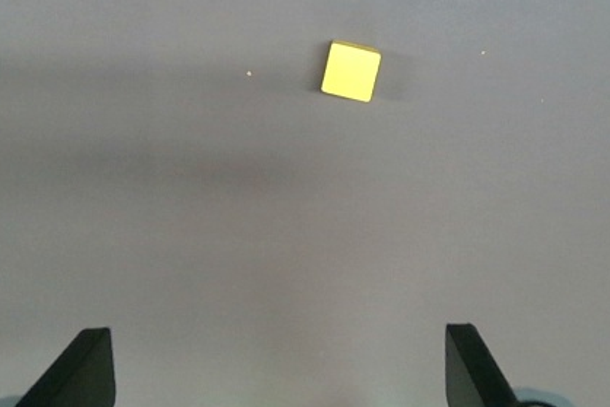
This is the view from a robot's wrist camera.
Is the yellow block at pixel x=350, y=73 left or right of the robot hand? right
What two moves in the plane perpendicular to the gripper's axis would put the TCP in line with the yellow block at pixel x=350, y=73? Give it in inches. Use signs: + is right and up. 1.9, 2.7
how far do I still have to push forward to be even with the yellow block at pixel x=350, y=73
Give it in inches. 15.7
